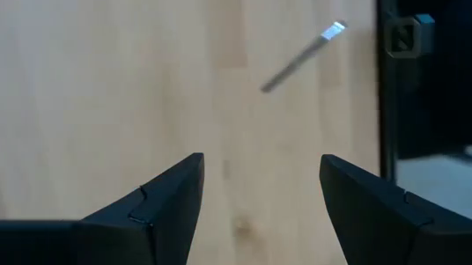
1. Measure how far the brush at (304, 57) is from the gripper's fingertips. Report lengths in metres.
The brush at (304, 57) lies roughly 0.282 meters from the fingertips.
